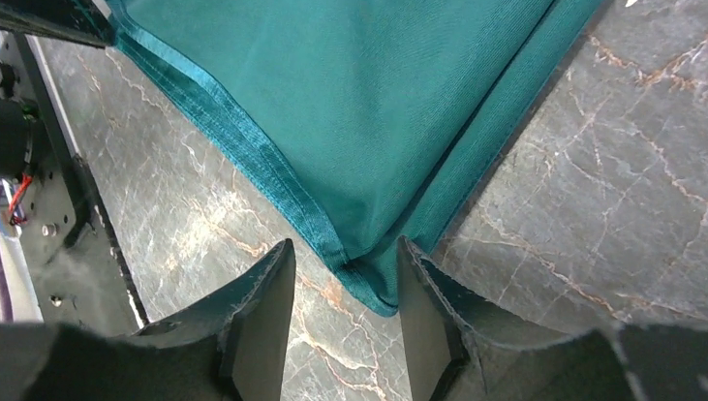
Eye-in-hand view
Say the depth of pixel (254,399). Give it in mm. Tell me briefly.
Estimated at 79 millimetres.
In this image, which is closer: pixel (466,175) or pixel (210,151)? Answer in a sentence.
Pixel (466,175) is the nearer one.
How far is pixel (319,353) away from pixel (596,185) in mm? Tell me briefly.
About 133 millimetres.
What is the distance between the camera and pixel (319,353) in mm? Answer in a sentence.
Pixel (319,353) sits about 192 millimetres away.
